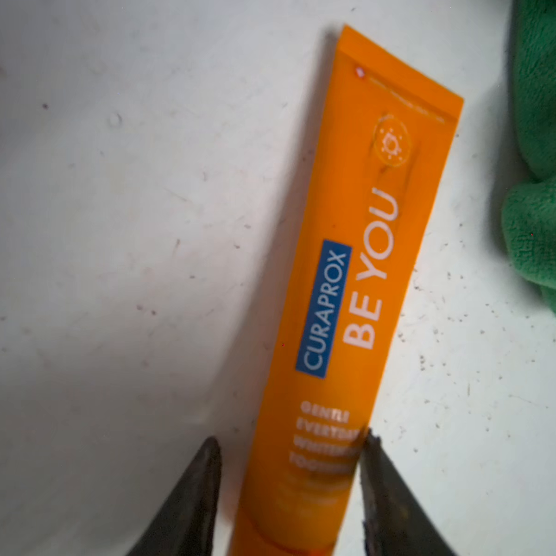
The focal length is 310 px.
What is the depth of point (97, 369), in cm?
8.3
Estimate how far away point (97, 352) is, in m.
0.082
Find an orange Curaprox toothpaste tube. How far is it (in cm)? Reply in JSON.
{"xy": [391, 114], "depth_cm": 8.7}
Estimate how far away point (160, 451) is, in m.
0.090
